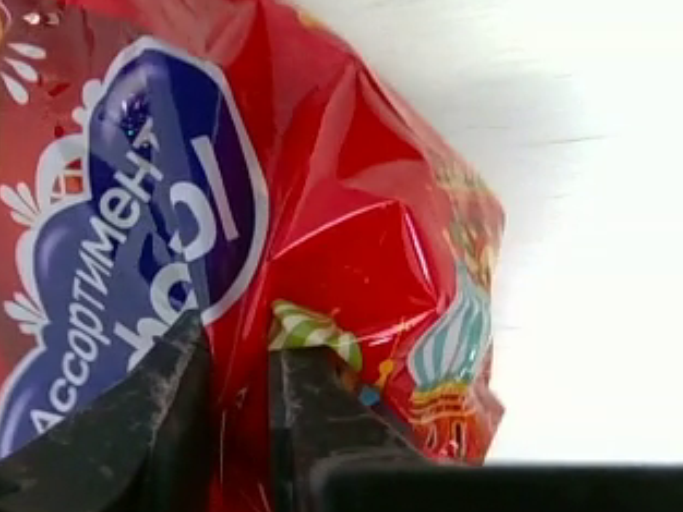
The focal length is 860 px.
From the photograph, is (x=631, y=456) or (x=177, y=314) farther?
(x=631, y=456)

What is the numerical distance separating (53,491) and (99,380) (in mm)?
85

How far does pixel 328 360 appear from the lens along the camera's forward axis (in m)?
0.126

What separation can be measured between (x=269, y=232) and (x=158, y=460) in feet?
0.187

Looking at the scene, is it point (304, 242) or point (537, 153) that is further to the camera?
point (537, 153)

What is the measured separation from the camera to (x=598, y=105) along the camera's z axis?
8.40 inches

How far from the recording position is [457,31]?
0.711ft

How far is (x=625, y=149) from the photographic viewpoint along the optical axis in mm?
214

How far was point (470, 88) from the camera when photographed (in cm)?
21.9

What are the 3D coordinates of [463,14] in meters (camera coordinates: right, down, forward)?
(0.030, -0.061, 0.216)

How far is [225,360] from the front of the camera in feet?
0.431

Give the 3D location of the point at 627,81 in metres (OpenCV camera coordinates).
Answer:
(0.069, -0.042, 0.211)

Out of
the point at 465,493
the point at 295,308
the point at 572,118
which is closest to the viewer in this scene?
the point at 465,493

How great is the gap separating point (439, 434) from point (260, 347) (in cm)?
3.6

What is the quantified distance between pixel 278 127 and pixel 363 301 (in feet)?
0.116

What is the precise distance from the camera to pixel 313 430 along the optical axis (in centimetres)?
9.2

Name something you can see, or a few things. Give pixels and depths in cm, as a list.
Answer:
- red packet (142, 210): 14.4 cm

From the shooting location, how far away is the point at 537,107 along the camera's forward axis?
21.6 centimetres
